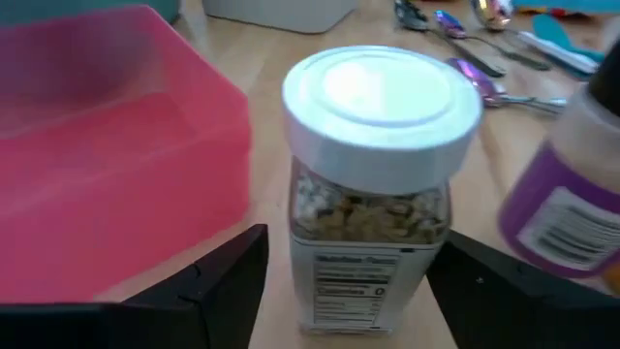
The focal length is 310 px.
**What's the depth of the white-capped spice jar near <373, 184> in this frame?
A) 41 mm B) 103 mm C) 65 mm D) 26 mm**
C) 65 mm

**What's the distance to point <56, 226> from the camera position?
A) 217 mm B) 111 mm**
B) 111 mm

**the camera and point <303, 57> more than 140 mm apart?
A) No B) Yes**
B) Yes

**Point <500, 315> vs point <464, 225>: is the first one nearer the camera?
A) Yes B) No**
A) Yes

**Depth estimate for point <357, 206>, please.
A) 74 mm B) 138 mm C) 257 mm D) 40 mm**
A) 74 mm

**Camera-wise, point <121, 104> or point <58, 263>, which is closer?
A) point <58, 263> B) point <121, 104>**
A) point <58, 263>

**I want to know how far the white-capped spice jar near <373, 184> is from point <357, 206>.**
11 mm.

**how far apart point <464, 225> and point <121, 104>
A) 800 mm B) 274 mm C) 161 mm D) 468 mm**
B) 274 mm

